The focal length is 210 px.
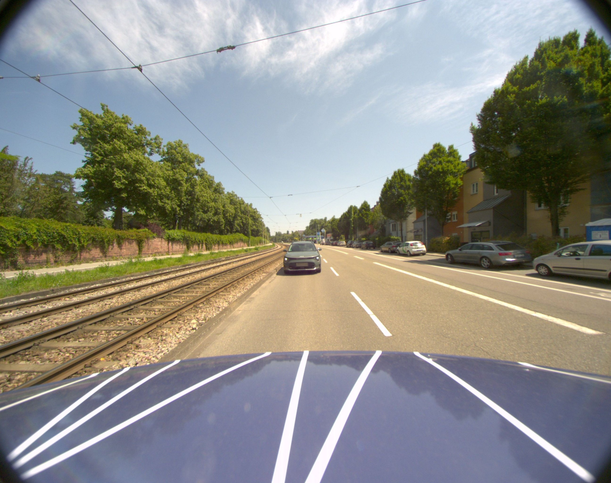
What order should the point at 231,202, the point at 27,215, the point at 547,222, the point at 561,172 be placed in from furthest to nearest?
the point at 231,202
the point at 27,215
the point at 547,222
the point at 561,172

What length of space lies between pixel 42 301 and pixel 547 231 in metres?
28.3

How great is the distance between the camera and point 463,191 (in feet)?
82.4

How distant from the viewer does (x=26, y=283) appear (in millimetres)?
7651

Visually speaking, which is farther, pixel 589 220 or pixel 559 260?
pixel 589 220

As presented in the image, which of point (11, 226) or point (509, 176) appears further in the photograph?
point (509, 176)

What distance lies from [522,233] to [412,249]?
328 inches

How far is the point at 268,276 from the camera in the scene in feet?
32.5

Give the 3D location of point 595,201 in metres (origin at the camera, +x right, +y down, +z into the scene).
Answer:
(18.19, -2.65, 13.52)

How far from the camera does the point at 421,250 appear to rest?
21267 mm

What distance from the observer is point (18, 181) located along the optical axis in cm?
1849

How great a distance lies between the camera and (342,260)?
57.3 ft

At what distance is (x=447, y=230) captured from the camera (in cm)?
2822

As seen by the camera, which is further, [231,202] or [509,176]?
[231,202]

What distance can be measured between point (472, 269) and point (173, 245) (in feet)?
92.2

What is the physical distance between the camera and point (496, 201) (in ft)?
62.4

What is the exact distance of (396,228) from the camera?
43161 millimetres

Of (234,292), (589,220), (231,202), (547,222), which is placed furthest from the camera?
(231,202)

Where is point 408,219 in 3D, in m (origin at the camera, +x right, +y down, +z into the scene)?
(17.85, -4.34, 37.76)

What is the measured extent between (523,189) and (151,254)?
31.1 meters

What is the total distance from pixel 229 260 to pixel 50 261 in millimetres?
10797

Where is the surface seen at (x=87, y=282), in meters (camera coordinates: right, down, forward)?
(-8.50, 1.50, 8.31)

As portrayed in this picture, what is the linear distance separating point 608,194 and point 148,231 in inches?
1352
